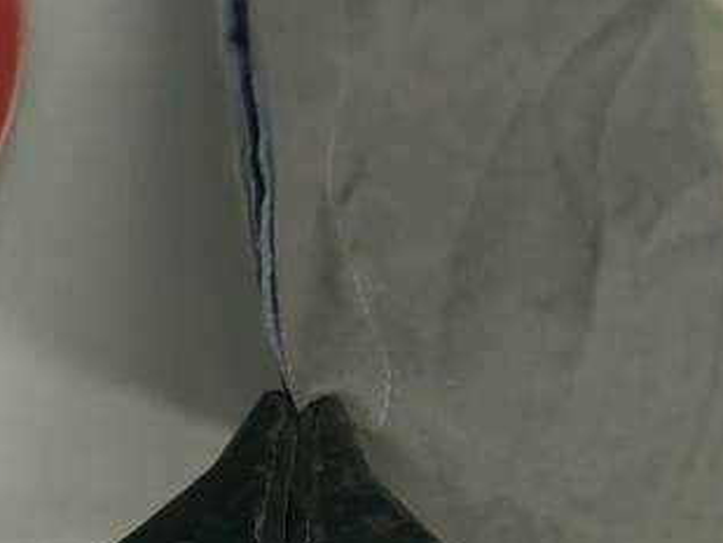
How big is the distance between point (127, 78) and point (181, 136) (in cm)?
2.7

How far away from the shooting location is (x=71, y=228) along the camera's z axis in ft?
0.983

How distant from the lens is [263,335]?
0.335 metres

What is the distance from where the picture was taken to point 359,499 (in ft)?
0.314

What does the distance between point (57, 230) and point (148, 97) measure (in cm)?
6.2

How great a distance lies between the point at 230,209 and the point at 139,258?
40mm

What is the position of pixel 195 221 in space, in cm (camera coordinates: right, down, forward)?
(-5.9, -1.8, 32.4)

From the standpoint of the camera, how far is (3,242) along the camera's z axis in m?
0.285

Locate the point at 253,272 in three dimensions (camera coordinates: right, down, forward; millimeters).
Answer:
(-39, 1, 331)

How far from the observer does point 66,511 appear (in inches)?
10.91

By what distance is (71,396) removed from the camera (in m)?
0.286

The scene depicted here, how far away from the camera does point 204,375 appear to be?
311 millimetres

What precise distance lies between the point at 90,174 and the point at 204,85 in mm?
59

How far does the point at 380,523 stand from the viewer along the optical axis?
0.090 meters

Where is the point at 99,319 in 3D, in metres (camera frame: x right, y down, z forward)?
(-0.086, 0.016, 0.297)

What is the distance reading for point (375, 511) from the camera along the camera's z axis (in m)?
0.093
